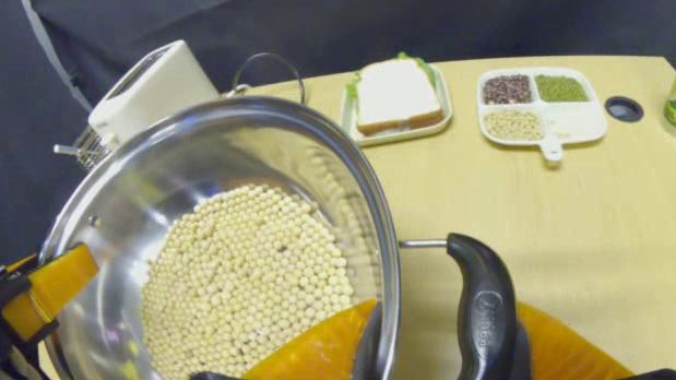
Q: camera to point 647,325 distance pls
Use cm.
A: 19.2 cm
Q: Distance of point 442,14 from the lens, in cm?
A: 54.8 cm
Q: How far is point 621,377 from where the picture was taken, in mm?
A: 57 mm
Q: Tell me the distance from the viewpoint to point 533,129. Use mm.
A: 357 mm
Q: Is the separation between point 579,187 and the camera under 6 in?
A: nope
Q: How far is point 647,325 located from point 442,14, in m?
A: 0.628 m
